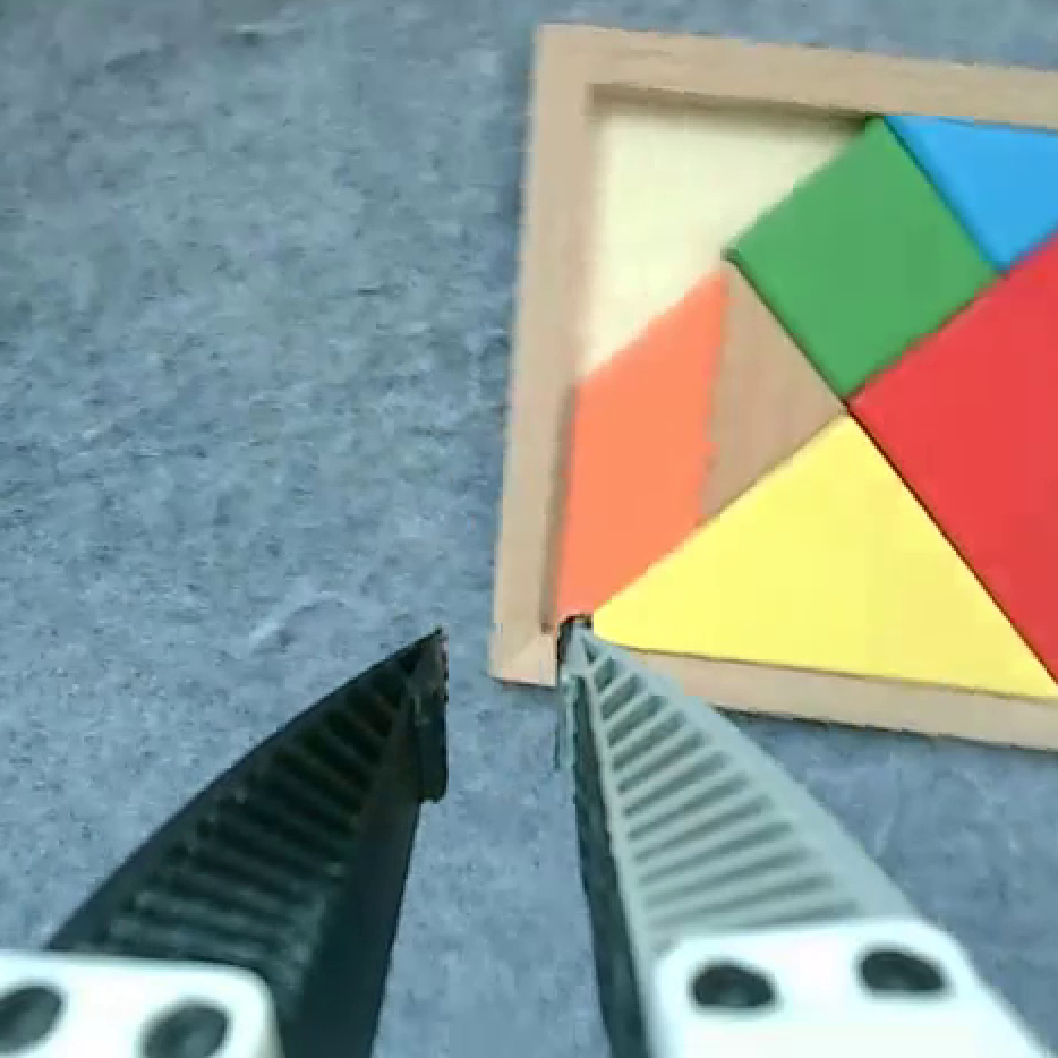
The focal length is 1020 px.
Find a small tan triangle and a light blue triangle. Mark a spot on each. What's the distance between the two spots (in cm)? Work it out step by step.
Small tan triangle: pixel (764, 404), depth ≈ 19.2 cm
Light blue triangle: pixel (1013, 175), depth ≈ 18.1 cm
Difference across the image ≈ 5.7 cm
Depth difference = 19.2 − 18.1 = 1.1 cm
Total distance = √(difference across the image² + depth difference²) = √(5.7² + 1.1²) = 5.8 cm
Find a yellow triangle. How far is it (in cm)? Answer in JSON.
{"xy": [832, 569], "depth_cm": 19.5}
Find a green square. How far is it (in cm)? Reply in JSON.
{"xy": [866, 252], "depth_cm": 18.5}
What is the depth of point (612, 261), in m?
0.194
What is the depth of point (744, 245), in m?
0.186
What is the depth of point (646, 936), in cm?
8.2
